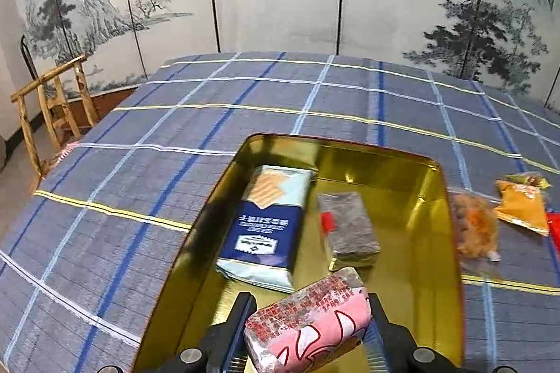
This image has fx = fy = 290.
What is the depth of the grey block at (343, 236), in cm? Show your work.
Actual span ≈ 3.8 cm
Opposite edges: (324, 240), (374, 230)
Apparent span = sqrt((374 - 324)^2 + (240 - 230)^2) = 51 px
Distance from the camera = focal length * actual span / apparent span = 290 * 3.8 / 51 = 21.6 cm
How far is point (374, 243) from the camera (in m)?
0.20
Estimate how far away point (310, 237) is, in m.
0.24
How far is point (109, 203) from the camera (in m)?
0.26
